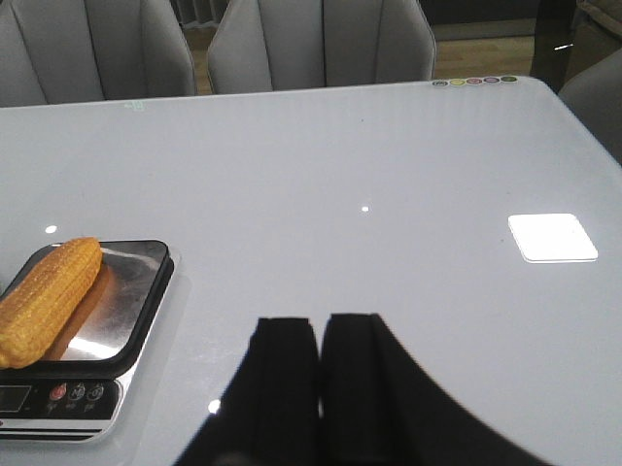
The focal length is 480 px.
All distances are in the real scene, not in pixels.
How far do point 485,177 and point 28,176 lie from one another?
607 mm

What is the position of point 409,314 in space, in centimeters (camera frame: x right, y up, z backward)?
(8.8, -8.0, -41.7)

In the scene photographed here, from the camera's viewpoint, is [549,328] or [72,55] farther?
[72,55]

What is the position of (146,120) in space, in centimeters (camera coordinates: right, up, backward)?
(-26.4, 16.5, -78.5)

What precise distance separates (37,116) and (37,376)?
619 mm

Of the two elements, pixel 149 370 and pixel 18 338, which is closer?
pixel 18 338

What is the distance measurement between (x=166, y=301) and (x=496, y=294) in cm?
30.1

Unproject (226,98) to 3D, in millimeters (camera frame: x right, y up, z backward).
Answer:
(-140, 213, -829)

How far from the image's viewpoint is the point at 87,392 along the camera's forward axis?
353 millimetres

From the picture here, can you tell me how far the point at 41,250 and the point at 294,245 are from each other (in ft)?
0.810

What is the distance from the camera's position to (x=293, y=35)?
1.064 m

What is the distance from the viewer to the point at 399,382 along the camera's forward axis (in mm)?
83

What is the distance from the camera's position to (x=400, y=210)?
0.535 m

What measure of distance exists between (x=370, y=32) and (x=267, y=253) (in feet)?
2.318

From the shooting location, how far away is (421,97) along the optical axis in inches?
29.92

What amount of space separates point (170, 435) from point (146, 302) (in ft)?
0.359

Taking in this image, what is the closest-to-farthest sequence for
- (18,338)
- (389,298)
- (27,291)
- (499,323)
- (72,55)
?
1. (18,338)
2. (27,291)
3. (499,323)
4. (389,298)
5. (72,55)

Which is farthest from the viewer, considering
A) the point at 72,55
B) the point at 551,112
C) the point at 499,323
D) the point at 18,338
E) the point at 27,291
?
the point at 72,55

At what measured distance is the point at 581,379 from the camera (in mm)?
357

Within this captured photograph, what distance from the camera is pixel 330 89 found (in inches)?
32.23

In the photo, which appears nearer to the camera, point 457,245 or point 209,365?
point 209,365

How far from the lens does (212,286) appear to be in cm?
46.3

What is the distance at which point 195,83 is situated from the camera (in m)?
1.034
